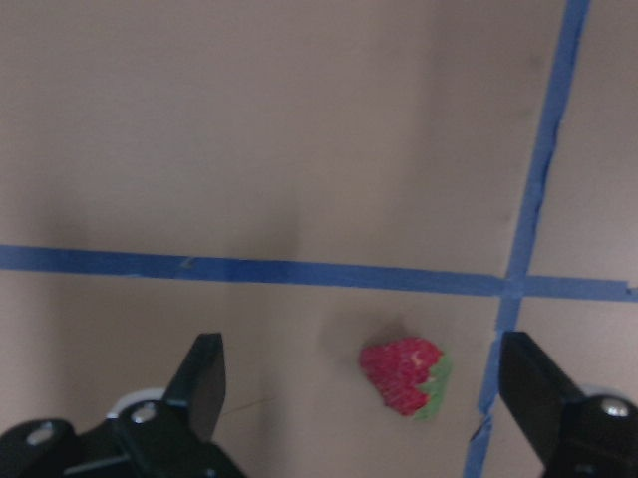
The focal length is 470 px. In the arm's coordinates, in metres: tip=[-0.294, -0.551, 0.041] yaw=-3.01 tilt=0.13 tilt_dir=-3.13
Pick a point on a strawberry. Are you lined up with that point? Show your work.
Strawberry: at (409, 368)
Where the gripper would land: (344, 307)
Offset right in the image ≈ 0.022 m
Offset up in the image ≈ -0.017 m
Image right, in the arm's axes = (cos(yaw), sin(yaw)) = (cos(-3.01), sin(-3.01)) = (-0.991, -0.131)
Image up, in the arm's axes = (-sin(yaw), cos(yaw)) = (0.131, -0.991)
Move = offset right × image right + offset up × image up = 0.022 × (-0.991, -0.131) + (-0.017) × (0.131, -0.991) = (-0.024, 0.014) m
New position = tip + move = (-0.294, -0.551) + (-0.024, 0.014) = (-0.318, -0.537) m
Distance to move = √((-0.024)² + 0.014²) = 0.028 m
Lined up (within 0.02 m)? 0.028 ≥ 0.02, so no
